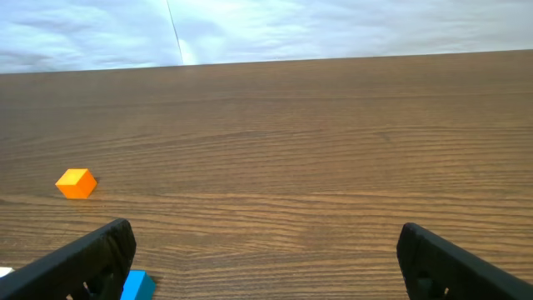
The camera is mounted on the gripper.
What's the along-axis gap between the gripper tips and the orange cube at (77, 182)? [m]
About 0.188 m along the axis.

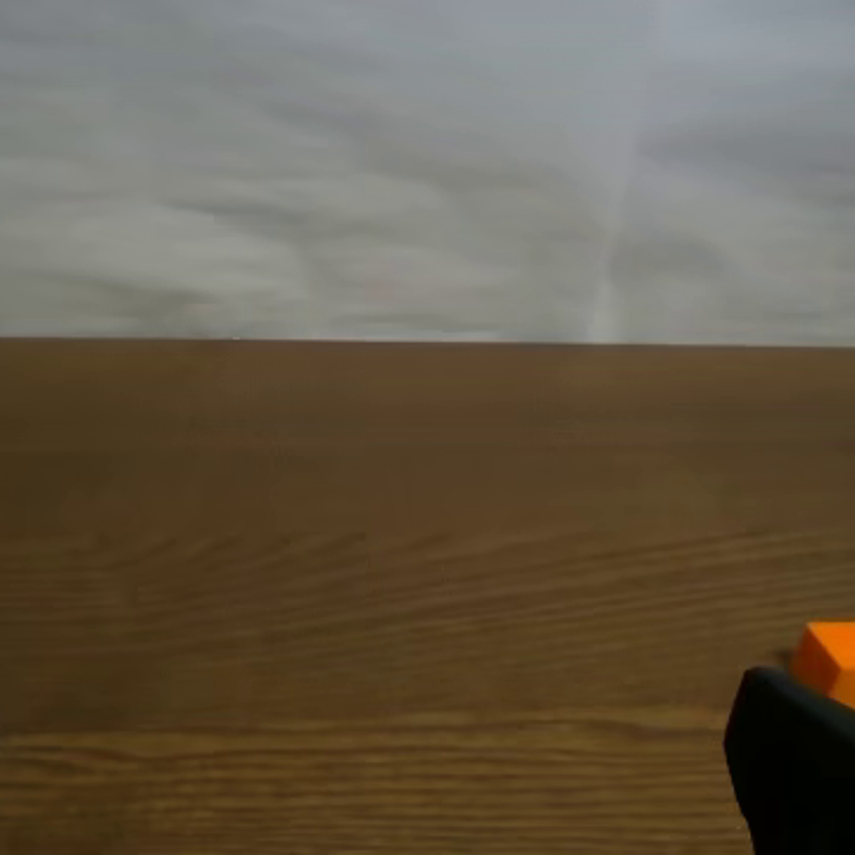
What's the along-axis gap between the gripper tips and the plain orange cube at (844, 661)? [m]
About 0.182 m along the axis.

